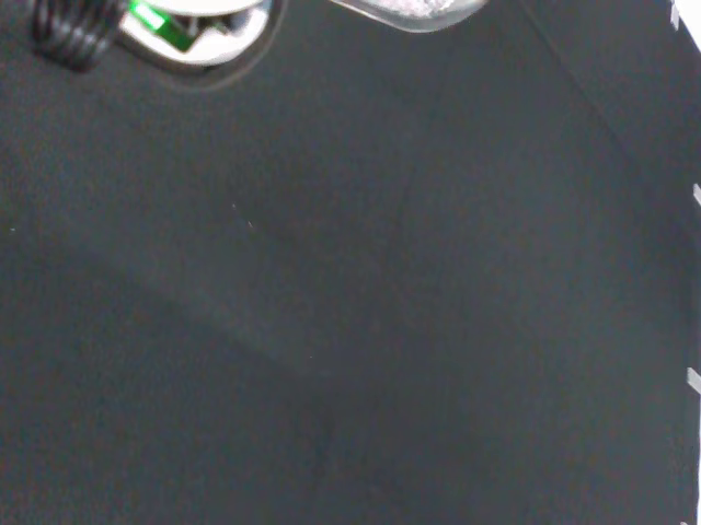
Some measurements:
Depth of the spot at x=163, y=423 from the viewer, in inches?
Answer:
12.1
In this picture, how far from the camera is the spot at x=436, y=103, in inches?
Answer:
19.6
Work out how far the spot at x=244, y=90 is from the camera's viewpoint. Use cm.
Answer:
37.2
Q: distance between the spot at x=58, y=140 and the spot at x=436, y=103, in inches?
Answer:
11.2
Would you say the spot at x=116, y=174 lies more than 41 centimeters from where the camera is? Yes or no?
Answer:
No
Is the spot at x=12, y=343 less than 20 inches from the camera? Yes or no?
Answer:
Yes
